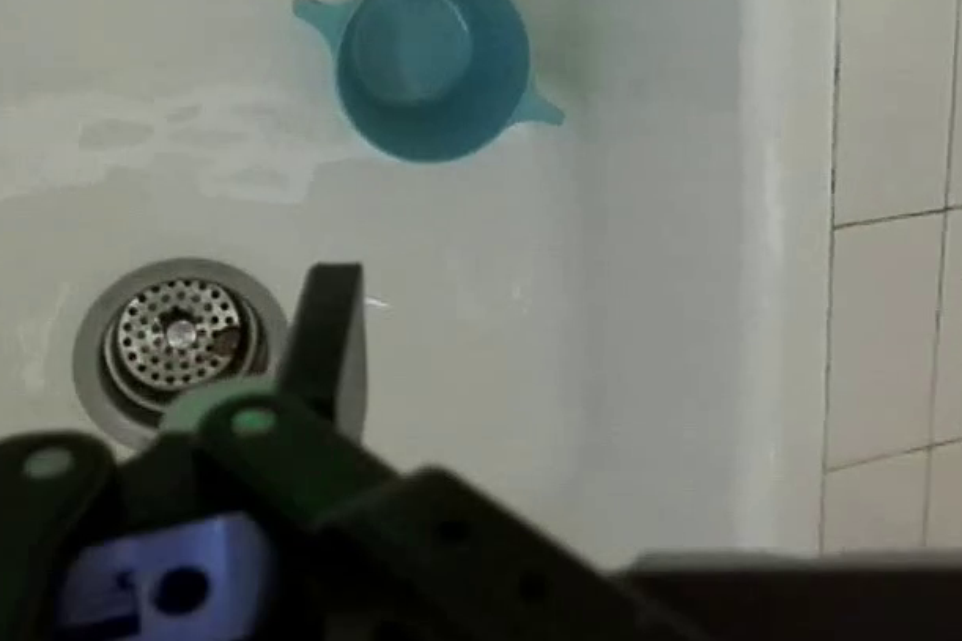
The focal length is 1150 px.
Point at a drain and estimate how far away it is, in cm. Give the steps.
Position in the image: (180, 326)
Opposite edges: (79, 391), (260, 285)
Size in the image = √((260 − 79)² + (391 − 285)²) = 210 px
Physical size ≈ 10.9 cm
Depth = focal length × physical size ÷ size in the image = 1150 × 10.9 ÷ 210 = 59.7 cm
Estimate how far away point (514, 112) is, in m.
0.573
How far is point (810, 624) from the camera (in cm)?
9.0
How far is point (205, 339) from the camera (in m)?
0.622
